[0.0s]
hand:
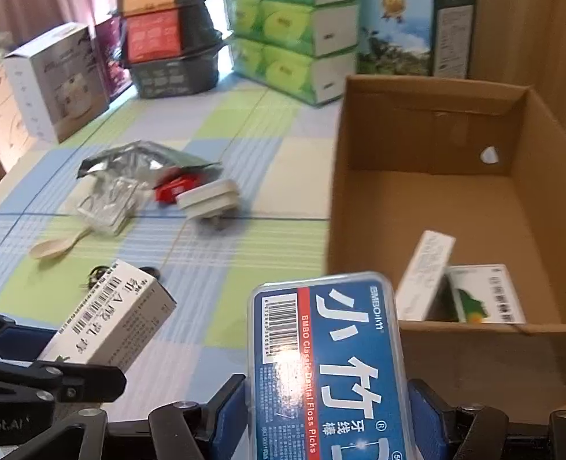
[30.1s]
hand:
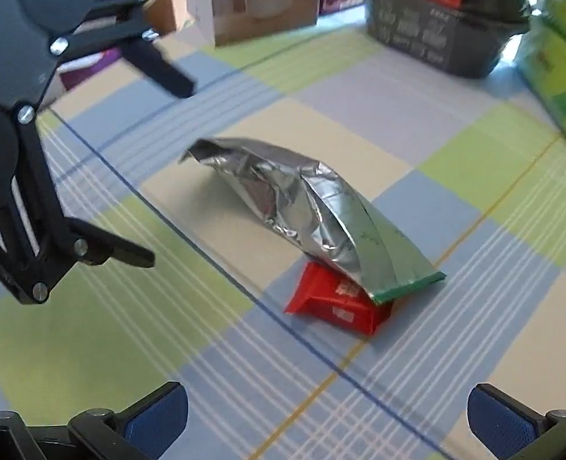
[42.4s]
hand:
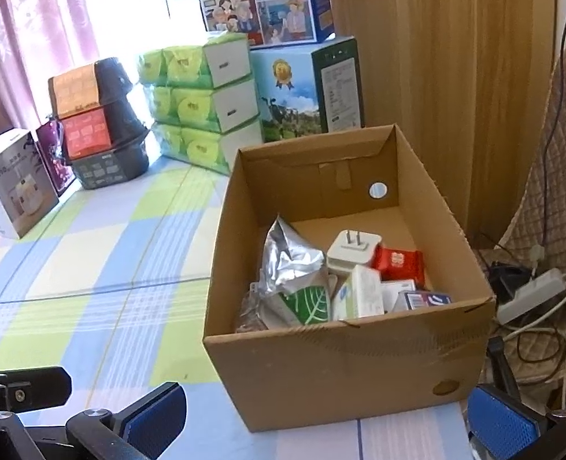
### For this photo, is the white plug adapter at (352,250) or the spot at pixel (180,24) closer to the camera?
the white plug adapter at (352,250)

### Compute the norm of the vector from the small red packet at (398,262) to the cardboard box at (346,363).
199 millimetres

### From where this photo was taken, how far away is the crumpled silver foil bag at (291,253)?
469 millimetres

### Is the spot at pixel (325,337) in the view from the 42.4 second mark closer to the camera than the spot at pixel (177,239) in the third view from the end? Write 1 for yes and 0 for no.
1

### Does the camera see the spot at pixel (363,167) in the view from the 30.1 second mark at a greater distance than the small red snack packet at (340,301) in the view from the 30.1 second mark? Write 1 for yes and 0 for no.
1

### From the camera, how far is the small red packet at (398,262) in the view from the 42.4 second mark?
477 millimetres

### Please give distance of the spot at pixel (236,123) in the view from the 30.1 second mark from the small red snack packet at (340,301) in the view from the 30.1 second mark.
208 millimetres

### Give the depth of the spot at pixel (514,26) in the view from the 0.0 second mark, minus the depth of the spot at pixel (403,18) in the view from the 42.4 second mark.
-111 millimetres

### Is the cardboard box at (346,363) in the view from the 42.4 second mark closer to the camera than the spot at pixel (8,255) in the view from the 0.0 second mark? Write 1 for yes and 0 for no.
1

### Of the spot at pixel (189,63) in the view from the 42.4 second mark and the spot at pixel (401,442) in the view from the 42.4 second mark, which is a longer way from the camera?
the spot at pixel (189,63) in the view from the 42.4 second mark

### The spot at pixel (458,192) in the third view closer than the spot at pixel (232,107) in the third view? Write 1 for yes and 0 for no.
0

